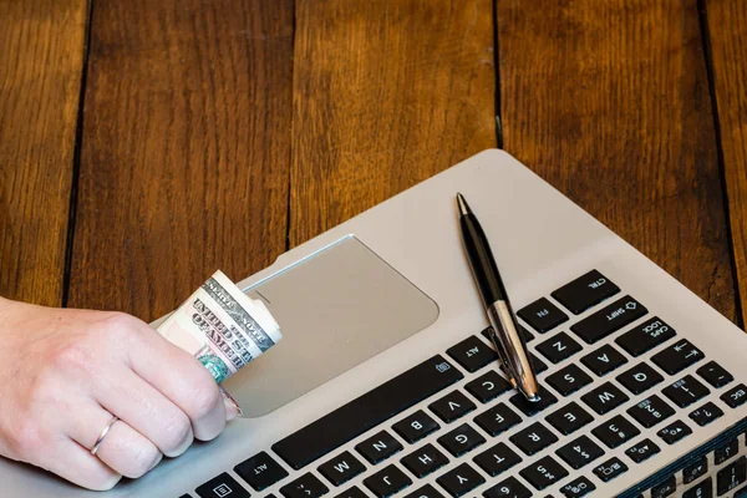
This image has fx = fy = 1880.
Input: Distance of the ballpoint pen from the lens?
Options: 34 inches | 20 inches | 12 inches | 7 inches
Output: 34 inches
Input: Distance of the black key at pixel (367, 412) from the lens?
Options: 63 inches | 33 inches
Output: 33 inches
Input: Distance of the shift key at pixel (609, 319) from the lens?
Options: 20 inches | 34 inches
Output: 34 inches
